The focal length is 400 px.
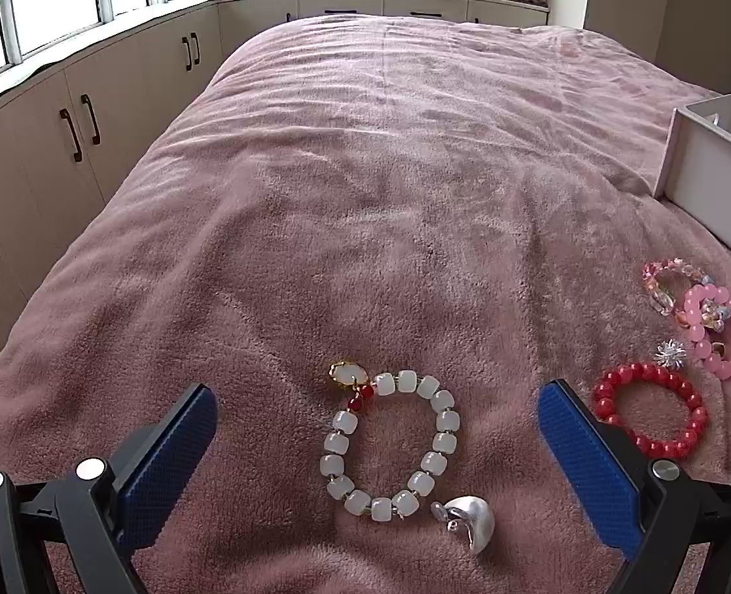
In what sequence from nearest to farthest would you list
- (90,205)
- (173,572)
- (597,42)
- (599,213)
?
(173,572) < (599,213) < (597,42) < (90,205)

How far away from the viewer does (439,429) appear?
16.8 centimetres

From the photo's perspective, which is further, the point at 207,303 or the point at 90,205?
the point at 90,205

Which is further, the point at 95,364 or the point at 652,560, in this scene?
the point at 95,364

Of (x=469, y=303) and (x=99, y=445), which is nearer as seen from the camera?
(x=99, y=445)

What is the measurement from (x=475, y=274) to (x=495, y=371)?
0.063 metres

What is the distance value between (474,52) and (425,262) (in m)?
0.520

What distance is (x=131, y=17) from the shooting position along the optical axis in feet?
3.658

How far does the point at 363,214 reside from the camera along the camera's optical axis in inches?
10.23

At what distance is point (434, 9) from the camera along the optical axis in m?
1.347

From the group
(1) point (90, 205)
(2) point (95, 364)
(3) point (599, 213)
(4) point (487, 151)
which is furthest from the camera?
(1) point (90, 205)

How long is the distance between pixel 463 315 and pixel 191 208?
194 millimetres

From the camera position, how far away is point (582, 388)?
0.179 meters

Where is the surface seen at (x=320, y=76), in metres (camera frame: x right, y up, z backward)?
(-0.057, 0.267, -0.436)

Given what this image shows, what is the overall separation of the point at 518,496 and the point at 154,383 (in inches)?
6.69

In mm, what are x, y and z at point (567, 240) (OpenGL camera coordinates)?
(138, 37, -248)

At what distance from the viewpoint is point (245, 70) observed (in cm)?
51.0

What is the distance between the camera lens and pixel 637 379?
0.594ft

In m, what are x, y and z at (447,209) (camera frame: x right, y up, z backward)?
(0.056, 0.059, -0.267)

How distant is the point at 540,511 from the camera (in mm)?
139

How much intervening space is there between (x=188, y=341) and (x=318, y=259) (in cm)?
8.7

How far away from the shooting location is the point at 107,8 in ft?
4.126

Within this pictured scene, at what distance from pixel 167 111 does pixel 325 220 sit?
3.826ft
